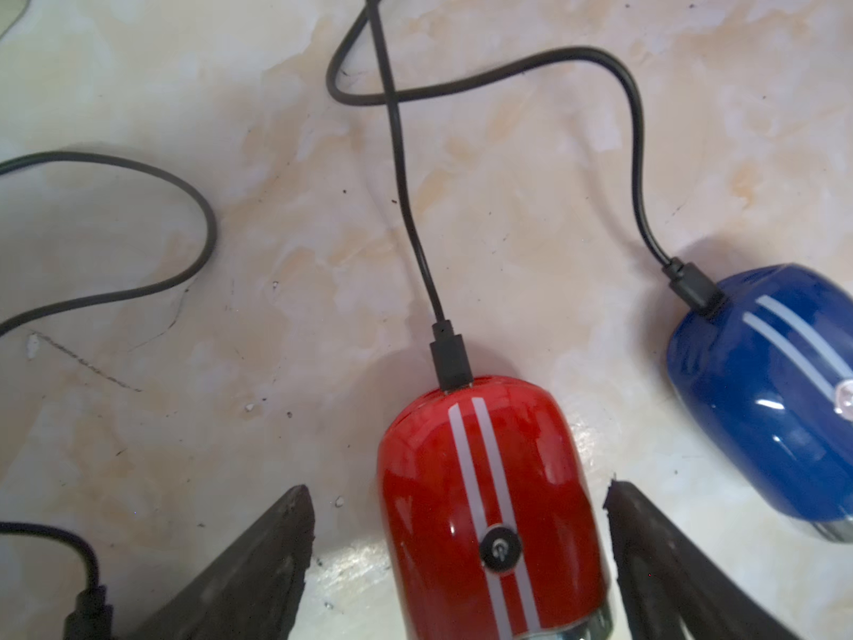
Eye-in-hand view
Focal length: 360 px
Input: The red electric shaver at (x=488, y=497) or the blue shaver at (x=804, y=404): which one is nearer the fingertips?
[a] the red electric shaver [b] the blue shaver
Output: a
